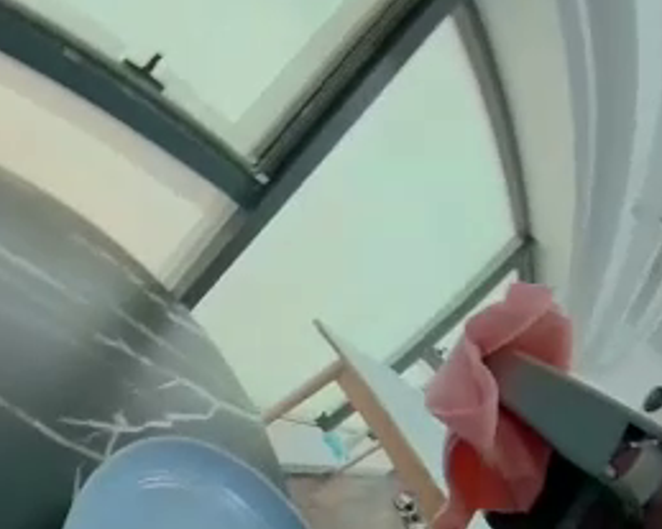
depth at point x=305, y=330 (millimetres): 1706
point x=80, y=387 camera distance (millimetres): 249
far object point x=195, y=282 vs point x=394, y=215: point x=394, y=215
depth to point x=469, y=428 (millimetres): 196
